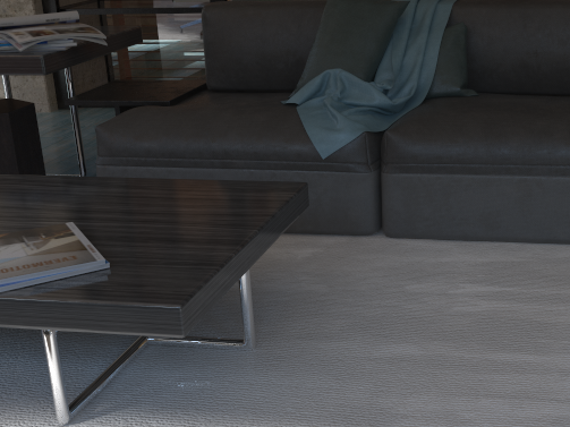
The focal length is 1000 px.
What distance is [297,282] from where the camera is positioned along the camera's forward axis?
116 inches

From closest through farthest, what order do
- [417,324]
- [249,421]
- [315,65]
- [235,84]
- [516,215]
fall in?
[249,421] < [417,324] < [516,215] < [315,65] < [235,84]

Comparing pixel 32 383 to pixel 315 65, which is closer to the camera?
pixel 32 383

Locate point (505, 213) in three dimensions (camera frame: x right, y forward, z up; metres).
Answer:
(0.69, 3.11, 0.00)

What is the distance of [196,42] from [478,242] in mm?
3283

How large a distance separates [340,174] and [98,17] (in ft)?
10.9

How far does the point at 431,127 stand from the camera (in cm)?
317

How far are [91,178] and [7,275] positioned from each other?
2.81ft

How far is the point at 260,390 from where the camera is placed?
7.49ft

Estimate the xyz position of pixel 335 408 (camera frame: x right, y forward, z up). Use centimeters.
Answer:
(11, 218, -43)

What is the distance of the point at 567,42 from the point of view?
3429mm

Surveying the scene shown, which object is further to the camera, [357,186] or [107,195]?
[357,186]

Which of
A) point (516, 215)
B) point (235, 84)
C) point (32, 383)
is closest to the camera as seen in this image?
point (32, 383)

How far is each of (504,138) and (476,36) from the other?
0.62m

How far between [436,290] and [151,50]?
3.75 metres

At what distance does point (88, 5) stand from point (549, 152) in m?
3.44

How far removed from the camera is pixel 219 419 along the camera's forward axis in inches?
85.6

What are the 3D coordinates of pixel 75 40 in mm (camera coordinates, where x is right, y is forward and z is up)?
(-757, 3811, 627)

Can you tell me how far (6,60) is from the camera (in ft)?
12.1

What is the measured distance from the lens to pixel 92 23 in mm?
6095

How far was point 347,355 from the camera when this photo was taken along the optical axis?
7.97 ft

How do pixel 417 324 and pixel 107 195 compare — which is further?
pixel 107 195

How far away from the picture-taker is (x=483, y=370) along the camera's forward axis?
2.30 m
